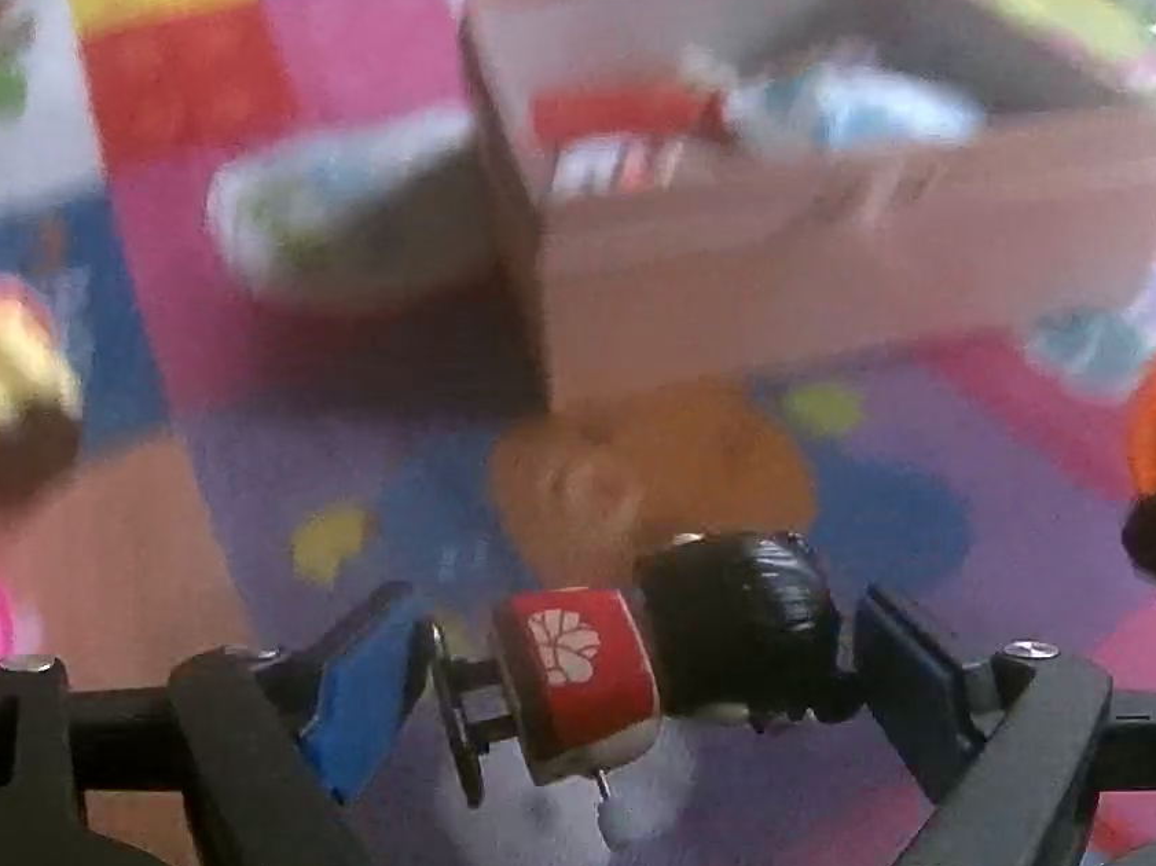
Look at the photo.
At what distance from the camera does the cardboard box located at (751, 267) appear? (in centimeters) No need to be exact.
26
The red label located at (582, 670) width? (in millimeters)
17
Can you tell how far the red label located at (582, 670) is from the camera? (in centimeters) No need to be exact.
13
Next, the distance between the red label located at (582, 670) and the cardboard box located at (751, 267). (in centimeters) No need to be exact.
15
